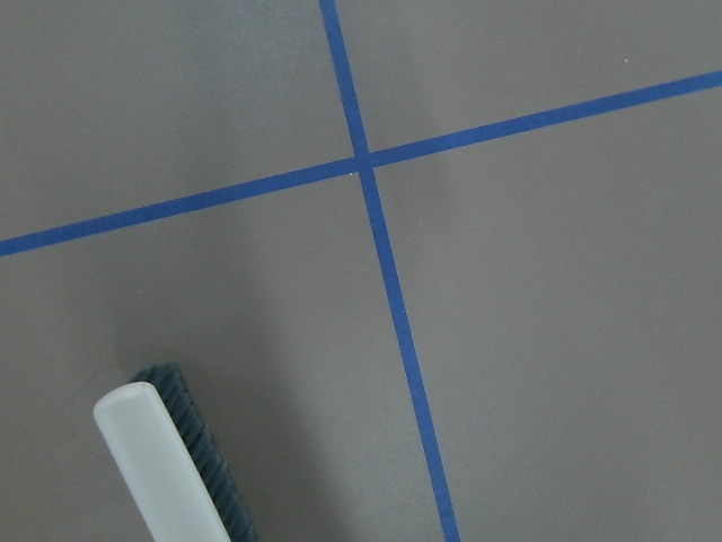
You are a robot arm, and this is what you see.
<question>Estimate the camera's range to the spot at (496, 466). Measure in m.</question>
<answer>0.353</answer>
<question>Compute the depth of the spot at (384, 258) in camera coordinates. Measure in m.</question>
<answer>0.345</answer>
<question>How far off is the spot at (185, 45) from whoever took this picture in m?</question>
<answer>0.335</answer>
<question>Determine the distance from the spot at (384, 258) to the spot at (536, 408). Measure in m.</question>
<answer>0.145</answer>
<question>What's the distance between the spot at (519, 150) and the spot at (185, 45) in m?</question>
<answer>0.227</answer>
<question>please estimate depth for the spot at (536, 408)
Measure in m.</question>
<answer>0.353</answer>
